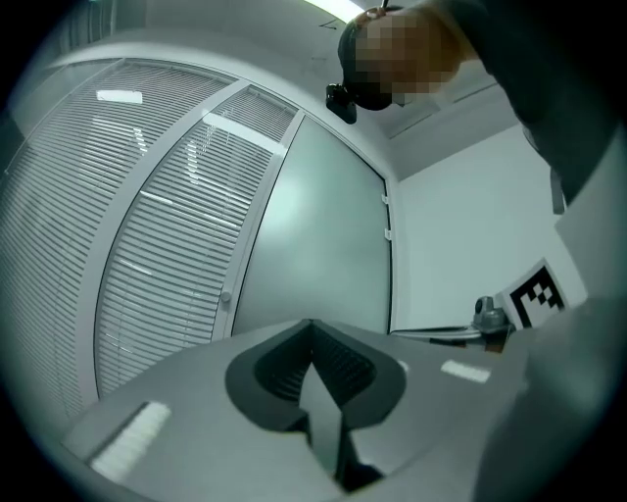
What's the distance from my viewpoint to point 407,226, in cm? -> 102.0 cm.
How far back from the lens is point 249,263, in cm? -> 47.0 cm.
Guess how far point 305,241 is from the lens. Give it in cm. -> 60.0 cm.
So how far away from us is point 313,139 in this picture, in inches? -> 30.3 in.
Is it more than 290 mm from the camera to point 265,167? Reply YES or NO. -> YES.
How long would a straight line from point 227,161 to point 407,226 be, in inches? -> 47.0 in.
